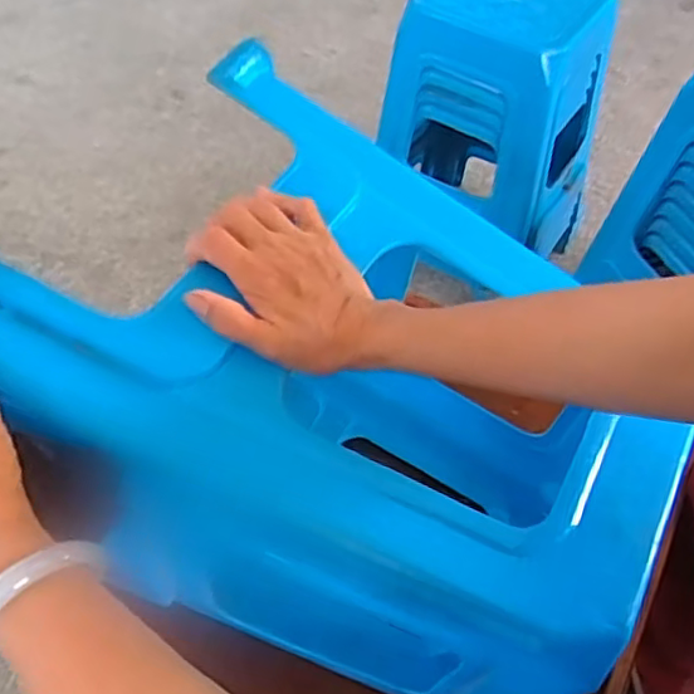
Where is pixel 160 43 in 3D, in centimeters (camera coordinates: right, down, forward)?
(-54.8, -88.9, 223.7)

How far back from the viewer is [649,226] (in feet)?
3.462

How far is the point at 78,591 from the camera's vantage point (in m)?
0.339

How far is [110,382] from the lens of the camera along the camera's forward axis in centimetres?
43.0

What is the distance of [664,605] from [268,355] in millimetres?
604

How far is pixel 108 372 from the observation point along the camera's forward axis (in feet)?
1.412

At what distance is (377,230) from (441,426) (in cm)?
31.8

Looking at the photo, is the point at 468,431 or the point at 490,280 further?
the point at 468,431

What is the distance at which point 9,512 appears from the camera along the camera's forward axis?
36.0cm

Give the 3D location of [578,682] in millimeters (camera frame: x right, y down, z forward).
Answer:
(144, 208, 417)

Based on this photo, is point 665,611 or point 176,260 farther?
point 176,260

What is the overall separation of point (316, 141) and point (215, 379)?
0.729ft

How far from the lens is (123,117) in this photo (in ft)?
6.339

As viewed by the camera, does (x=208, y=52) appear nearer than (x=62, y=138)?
No

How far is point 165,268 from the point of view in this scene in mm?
1588

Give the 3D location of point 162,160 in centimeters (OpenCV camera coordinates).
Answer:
(-42.6, -42.9, 173.3)

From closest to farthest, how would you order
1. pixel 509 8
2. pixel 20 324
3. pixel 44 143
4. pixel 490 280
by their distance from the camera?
pixel 20 324, pixel 490 280, pixel 509 8, pixel 44 143

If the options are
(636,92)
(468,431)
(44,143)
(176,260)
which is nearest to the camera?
(468,431)

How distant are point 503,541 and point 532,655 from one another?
2.77 inches

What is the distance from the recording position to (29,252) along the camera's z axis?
168.6 cm

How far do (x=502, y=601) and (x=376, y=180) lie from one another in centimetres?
33.0

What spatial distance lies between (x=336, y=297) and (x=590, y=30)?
36.68 inches

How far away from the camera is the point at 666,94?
2.020 m
